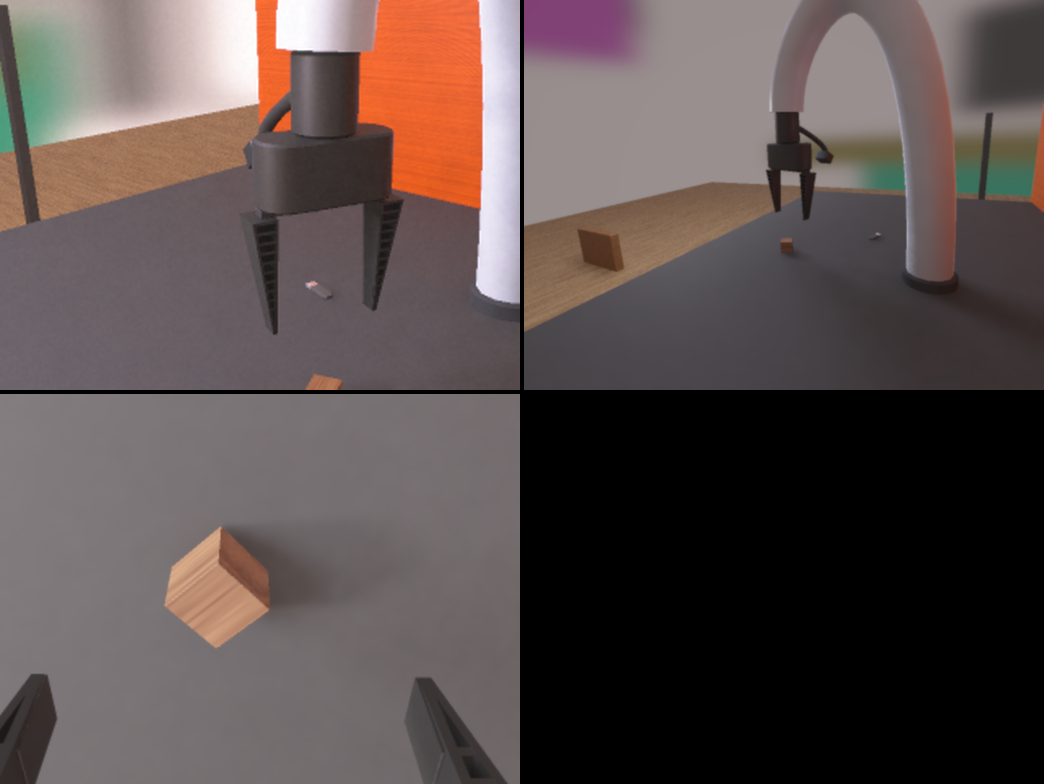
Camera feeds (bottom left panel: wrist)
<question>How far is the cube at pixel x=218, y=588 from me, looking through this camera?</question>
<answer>20.8 cm</answer>
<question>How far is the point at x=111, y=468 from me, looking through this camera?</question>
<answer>21.1 cm</answer>
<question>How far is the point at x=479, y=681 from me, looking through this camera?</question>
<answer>27.1 cm</answer>
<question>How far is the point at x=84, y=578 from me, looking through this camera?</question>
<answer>23.6 cm</answer>
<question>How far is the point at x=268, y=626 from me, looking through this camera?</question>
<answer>25.2 cm</answer>
